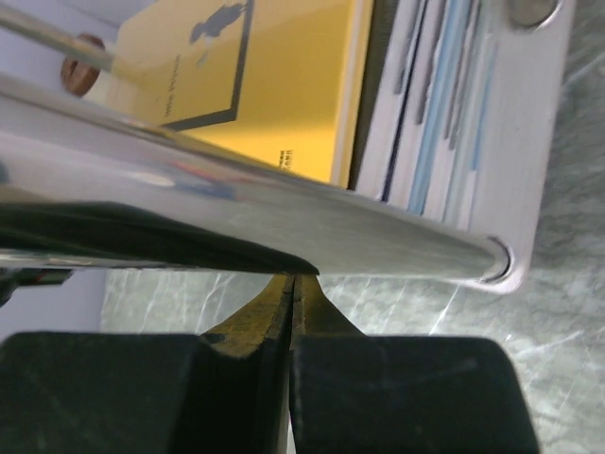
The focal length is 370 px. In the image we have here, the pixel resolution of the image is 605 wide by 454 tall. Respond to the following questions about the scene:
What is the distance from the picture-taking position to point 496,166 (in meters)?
0.23

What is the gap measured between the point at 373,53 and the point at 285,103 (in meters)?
0.04

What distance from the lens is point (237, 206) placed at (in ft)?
0.20

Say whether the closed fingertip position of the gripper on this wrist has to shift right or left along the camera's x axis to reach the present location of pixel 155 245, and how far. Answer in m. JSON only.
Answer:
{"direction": "left", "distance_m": 0.019}

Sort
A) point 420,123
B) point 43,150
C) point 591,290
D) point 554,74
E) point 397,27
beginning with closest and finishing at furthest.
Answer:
point 43,150, point 397,27, point 420,123, point 554,74, point 591,290

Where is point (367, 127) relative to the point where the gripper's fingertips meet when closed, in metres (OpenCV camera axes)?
(0.027, -0.056, -0.008)

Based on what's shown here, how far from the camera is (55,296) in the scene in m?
0.70

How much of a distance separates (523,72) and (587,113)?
0.231 feet

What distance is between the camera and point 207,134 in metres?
0.18

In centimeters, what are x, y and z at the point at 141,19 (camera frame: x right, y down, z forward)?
(-11.9, -14.6, 26.1)

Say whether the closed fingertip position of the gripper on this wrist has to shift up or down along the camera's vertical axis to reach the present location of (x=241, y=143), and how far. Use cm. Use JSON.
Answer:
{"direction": "up", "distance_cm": 5.5}

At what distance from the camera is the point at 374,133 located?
143mm

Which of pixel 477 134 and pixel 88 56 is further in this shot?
pixel 88 56

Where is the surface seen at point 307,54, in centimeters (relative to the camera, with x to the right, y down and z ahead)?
(-0.1, -7.1, 15.4)

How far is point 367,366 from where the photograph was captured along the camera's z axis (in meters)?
0.03

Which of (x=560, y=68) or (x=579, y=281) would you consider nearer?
(x=560, y=68)

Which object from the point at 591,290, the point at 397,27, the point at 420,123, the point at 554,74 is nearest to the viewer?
the point at 397,27

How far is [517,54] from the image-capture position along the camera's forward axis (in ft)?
0.77

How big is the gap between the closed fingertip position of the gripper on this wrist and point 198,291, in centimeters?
41.7

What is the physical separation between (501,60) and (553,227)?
0.404ft

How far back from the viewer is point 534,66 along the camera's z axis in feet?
0.75

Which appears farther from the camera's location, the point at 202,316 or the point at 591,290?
the point at 202,316

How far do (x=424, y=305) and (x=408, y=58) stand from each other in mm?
224

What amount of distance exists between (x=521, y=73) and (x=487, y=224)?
98 millimetres

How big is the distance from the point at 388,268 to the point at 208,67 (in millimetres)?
154

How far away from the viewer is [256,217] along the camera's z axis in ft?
0.21

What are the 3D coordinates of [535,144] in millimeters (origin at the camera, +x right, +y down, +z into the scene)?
(137, -49, 224)
